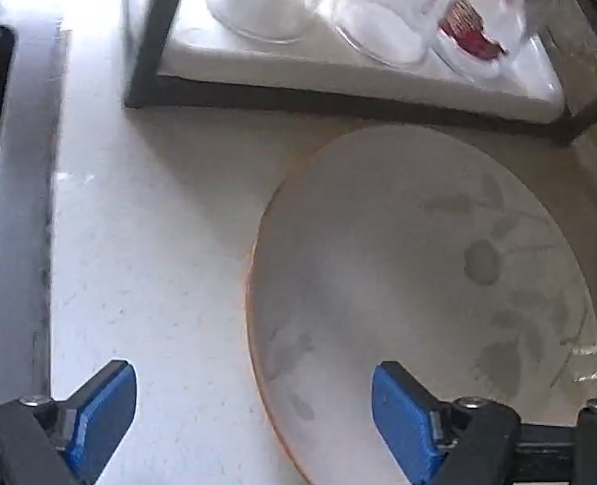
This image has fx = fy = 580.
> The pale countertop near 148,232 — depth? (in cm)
22.9cm
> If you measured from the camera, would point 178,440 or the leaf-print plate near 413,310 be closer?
point 178,440
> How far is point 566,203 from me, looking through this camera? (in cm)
34.6cm
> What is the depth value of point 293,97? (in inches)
10.8in
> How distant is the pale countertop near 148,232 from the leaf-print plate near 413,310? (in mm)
122mm
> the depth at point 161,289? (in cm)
22.2cm
